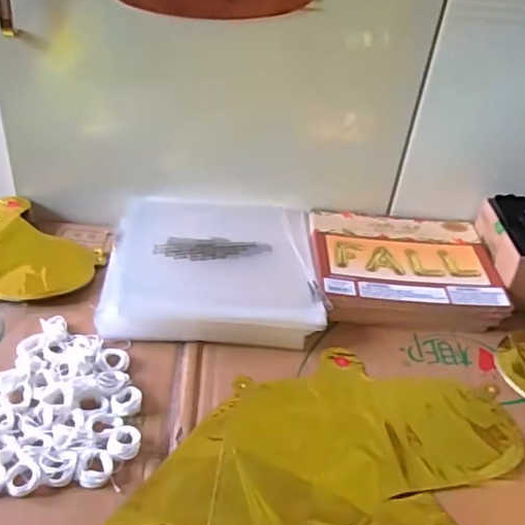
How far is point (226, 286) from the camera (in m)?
0.651
